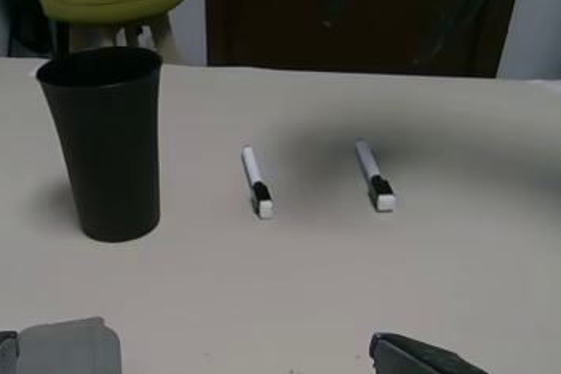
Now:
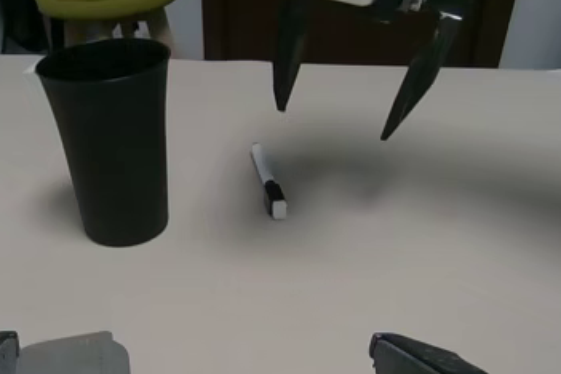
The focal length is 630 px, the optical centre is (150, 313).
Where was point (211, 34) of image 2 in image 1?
[214, 39]
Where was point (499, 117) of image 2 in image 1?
[479, 124]
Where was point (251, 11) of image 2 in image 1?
[254, 17]
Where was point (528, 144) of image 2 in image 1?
[504, 150]
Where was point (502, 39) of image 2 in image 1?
[501, 45]
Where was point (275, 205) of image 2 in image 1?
[262, 205]
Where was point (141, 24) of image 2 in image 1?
[145, 29]
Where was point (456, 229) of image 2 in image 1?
[430, 229]
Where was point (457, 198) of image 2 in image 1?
[434, 200]
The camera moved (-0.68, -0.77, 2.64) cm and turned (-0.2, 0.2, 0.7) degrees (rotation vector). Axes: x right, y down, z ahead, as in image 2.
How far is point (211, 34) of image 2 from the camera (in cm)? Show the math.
Match in image 1: (214, 39)
Lens distortion: small
With the camera's turn undone = (214, 39) rotated by (0.2, -0.2, -0.7) degrees = (209, 36)
Shift in x = 209 - 211 = -2 px, too small to triangulate
Depth ≈ 218.7 cm
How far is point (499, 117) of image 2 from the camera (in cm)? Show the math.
Match in image 1: (479, 124)
Lens distortion: small
With the camera's turn undone = (479, 124) rotated by (0.2, -0.2, -0.7) degrees = (474, 118)
Shift in x = 474 - 499 = -25 px
Pixels from centre = 474 - 150 = 324 px
Depth = (focal length × move right - pixels from centre × move ahead) / shift = (630 × (-0.68) - 324 × 2.64) / (-25) = (-428.4 - 855.36) / (-25) = -1283.76 / (-25) = 51.4 cm
